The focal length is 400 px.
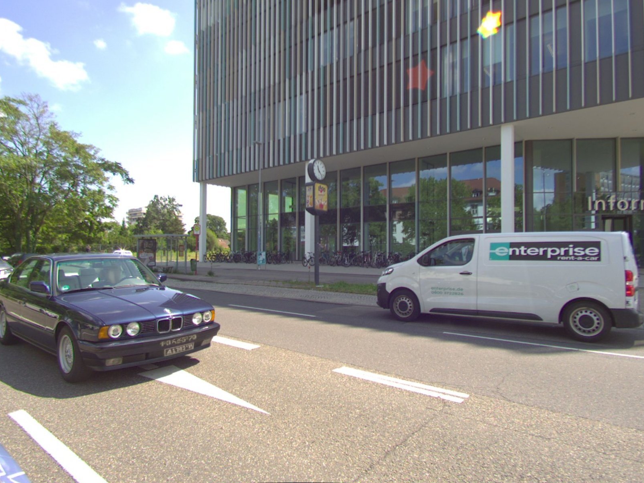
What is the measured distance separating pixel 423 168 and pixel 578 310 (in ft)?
92.4

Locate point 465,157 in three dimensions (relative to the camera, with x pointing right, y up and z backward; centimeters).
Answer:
(1065, 607, -3039)

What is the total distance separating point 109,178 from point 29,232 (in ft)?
30.5

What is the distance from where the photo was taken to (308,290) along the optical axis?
1622 cm

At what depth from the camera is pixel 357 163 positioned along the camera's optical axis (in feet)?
105

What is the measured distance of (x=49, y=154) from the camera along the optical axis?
4200 centimetres

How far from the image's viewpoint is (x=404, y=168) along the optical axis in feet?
111

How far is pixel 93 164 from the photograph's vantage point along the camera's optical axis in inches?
1685

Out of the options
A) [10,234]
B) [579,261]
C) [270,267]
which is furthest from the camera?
[10,234]

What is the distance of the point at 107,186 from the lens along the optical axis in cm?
4345

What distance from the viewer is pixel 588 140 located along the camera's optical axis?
1019 inches

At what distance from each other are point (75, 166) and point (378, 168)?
93.2ft

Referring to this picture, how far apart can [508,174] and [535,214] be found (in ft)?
15.6

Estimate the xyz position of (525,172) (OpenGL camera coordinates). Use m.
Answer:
(12.83, 4.21, -26.06)

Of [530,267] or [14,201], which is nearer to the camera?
[530,267]

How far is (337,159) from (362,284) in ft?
52.0

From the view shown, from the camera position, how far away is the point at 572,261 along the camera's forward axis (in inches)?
282

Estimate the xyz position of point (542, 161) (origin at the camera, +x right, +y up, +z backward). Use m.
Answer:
(16.95, 6.02, -31.81)

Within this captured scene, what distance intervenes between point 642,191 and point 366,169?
18392mm

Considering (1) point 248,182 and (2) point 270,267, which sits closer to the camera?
(2) point 270,267

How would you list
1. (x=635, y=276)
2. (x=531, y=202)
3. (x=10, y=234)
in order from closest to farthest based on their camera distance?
(x=635, y=276) → (x=531, y=202) → (x=10, y=234)

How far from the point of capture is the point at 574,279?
23.2ft

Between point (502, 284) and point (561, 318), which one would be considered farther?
point (502, 284)
